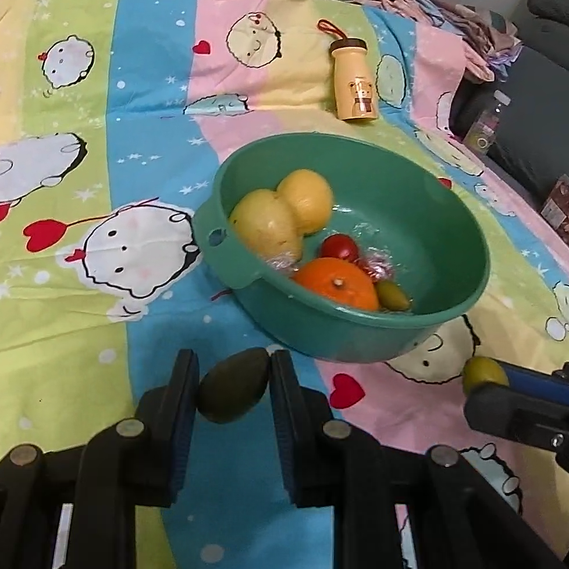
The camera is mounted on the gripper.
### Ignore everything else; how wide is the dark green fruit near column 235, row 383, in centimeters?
1.9 cm.

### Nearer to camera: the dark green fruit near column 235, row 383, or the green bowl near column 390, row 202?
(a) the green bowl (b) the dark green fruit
b

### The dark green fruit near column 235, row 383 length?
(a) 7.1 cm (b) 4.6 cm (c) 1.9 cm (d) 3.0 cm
d

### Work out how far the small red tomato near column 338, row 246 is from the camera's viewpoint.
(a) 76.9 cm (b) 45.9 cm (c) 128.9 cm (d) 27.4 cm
d

